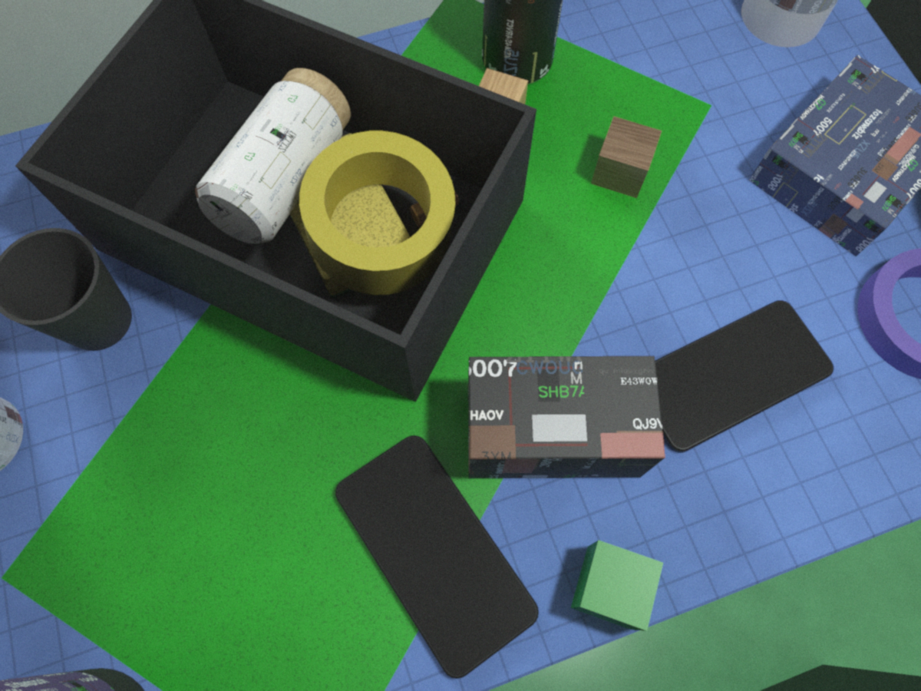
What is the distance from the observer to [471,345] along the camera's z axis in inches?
22.81

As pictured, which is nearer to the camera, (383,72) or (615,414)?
(615,414)

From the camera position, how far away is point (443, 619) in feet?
1.639

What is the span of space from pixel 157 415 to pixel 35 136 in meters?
0.296

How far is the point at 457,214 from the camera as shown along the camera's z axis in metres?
0.618

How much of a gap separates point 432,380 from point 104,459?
253 mm

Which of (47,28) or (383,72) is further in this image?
(47,28)

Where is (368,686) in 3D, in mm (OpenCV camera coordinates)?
(-62, 230, 493)

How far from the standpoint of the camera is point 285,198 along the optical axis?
1.729 feet

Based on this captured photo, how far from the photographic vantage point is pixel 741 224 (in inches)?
24.34

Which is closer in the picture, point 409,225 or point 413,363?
point 413,363

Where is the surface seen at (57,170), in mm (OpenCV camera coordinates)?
(-290, -126, 526)

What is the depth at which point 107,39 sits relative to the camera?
0.860m

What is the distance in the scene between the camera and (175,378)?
56.9 centimetres

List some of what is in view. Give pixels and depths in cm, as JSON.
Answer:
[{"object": "box", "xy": [849, 157], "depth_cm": 58.6}, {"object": "cup", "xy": [57, 284], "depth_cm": 56.5}]

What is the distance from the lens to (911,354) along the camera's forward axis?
0.551 m

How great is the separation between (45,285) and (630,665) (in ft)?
3.625

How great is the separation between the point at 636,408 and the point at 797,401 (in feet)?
0.532
